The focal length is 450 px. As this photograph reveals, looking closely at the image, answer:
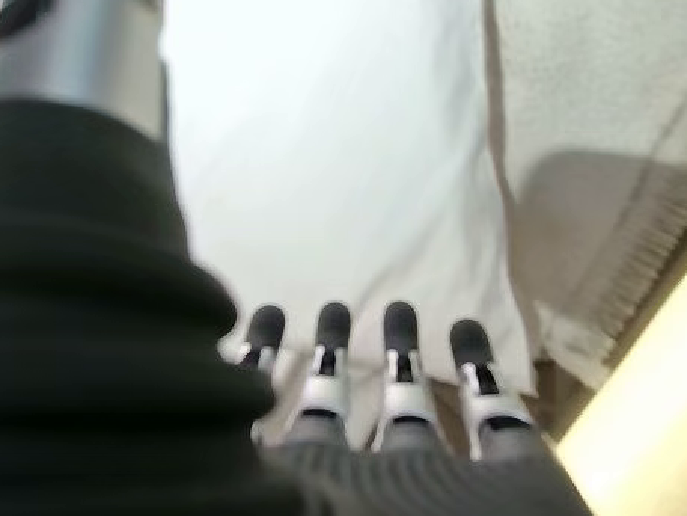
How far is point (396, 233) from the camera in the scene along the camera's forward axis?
41.8cm

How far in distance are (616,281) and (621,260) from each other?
0.02 meters

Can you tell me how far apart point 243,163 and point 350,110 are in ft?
0.50

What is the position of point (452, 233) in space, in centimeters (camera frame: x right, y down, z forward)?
(9.7, -2.1, 40.4)

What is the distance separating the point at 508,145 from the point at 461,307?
0.539 feet

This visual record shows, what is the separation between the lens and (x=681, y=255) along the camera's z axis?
44.7 centimetres

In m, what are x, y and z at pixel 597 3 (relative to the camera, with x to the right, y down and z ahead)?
(0.229, -0.229, 0.421)

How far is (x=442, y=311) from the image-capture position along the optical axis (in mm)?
409

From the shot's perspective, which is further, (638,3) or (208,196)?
(208,196)

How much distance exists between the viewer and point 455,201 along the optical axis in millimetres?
406

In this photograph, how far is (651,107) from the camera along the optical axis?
410 mm

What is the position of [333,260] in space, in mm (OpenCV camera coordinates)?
(-11, 3, 448)

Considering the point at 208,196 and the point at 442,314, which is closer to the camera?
the point at 442,314

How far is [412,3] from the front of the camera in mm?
430

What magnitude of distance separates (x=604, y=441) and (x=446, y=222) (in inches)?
17.11

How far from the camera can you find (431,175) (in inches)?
16.19

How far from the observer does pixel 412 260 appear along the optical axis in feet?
1.35

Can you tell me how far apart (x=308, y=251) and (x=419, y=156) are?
146 millimetres

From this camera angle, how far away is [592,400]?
47.0 cm

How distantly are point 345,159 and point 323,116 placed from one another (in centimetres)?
5.8
